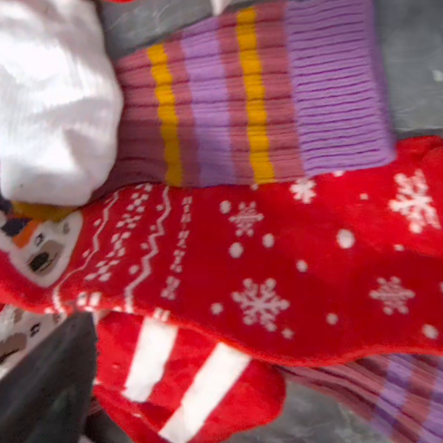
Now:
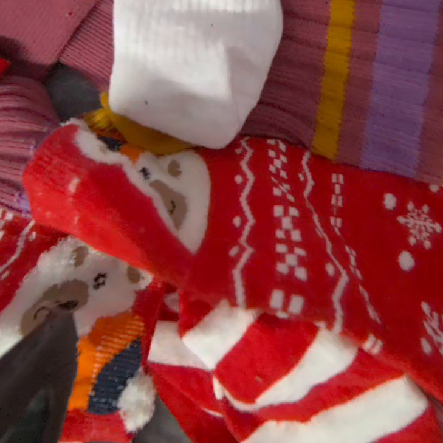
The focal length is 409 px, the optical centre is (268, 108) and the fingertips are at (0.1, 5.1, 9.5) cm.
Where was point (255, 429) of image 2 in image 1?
[167, 419]
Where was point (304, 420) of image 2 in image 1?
[183, 397]
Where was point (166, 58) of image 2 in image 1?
[28, 149]
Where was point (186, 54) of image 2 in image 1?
[40, 143]
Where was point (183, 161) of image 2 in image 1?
[70, 221]
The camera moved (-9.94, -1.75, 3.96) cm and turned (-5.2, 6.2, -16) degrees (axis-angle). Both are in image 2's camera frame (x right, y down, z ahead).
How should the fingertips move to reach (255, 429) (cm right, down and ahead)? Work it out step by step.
In image 1: (167, 419)
Lens distortion: small
Without the rotation = (167, 419) rotated by (5.2, -6.2, 16) degrees = (50, 332)
Parallax in x = 50 - 255 = -205 px
Pixels from centre = 50 - 268 = -218 px
Depth = (focal length * move right - pixels from centre * move ahead) / parallax = (409 * (-9.94) - (-218) * 3.96) / (-205) = (-4065.46 - (-863.28)) / (-205) = -3202.18 / (-205) = 15.6 cm
Right of the camera ≈ -0.5 cm
Down from the camera ≈ 11.4 cm
Offset = (right, down, depth) - fingertips = (-0.5, 11.4, 15.6) - (0.1, 5.1, 9.5) = (-0.6, 6.3, 6.1) cm
Is that point where the fingertips would close? no
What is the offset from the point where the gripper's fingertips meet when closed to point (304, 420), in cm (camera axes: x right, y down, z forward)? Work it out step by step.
In image 1: (183, 397)
Lens distortion: small
Without the rotation = (183, 397) rotated by (5.2, -6.2, 16) degrees = (71, 315)
Parallax in x = 71 - 304 = -233 px
Pixels from centre = 71 - 268 = -197 px
Depth = (focal length * move right - pixels from centre * move ahead) / parallax = (409 * (-9.94) - (-197) * 3.96) / (-233) = (-4065.46 - (-780.12)) / (-233) = -3285.34 / (-233) = 14.1 cm
Right of the camera ≈ 1.2 cm
Down from the camera ≈ 10.1 cm
Offset = (right, down, depth) - fingertips = (1.2, 10.1, 14.1) - (0.1, 5.1, 9.5) = (1.1, 5.0, 4.6) cm
Is that point where the fingertips would close? no
